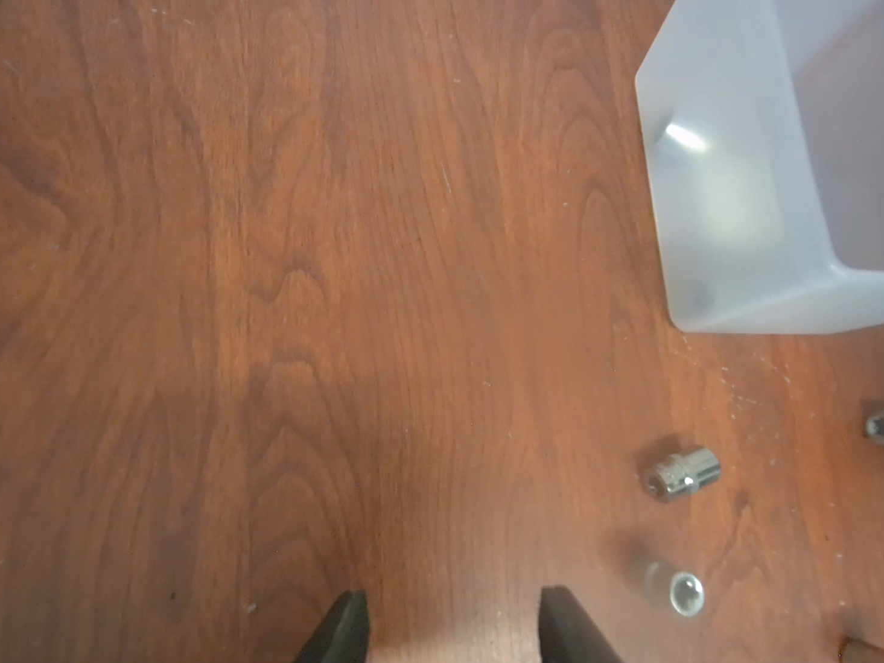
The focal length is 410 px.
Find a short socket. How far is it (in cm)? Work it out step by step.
Location: (685, 473)
Opposite edges: (648, 490), (716, 457)
Size in the image = √((716 − 648)² + (490 − 457)²) = 76 px
Real size ≈ 3.0 cm
Depth = focal length × real size ÷ size in the image = 410 × 3.0 ÷ 76 = 16.2 cm
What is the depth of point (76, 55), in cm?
15.3
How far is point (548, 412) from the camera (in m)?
0.165
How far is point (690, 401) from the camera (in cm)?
18.1
